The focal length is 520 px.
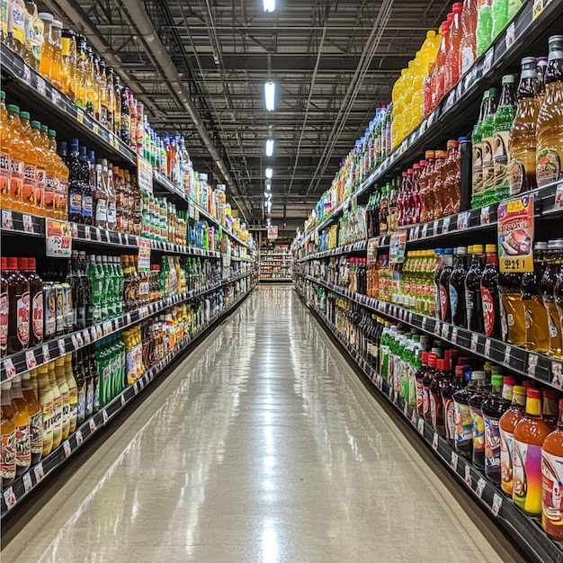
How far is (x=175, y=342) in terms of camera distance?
16.5 ft

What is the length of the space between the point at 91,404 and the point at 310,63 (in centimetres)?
959

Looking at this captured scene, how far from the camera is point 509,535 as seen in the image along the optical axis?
1.90m

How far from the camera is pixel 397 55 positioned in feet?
33.9

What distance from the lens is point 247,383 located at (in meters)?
4.48

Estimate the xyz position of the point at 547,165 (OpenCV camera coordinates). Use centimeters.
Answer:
(78, -34, 152)

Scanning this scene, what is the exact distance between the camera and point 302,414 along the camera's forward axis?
11.6ft

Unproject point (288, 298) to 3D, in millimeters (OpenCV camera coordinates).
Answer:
(214, 529, 16516)

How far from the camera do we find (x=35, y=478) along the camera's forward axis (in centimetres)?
195

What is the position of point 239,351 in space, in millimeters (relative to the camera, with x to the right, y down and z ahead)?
(-499, 831, 6195)

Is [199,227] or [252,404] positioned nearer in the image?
[252,404]

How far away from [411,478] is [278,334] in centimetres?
534

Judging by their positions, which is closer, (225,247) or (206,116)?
(225,247)

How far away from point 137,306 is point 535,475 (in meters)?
2.77

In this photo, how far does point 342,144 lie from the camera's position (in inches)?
706

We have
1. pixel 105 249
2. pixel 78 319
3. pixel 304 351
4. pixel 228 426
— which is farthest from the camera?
pixel 304 351

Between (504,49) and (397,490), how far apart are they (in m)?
1.81

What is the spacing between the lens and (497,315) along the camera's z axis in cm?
190

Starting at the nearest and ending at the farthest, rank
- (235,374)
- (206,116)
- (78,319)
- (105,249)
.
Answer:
(78,319) → (105,249) → (235,374) → (206,116)

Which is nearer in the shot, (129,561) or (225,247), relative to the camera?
(129,561)

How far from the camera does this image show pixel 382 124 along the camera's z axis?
387 centimetres

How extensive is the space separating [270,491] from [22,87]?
1.96 metres

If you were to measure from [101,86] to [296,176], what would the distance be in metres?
18.7
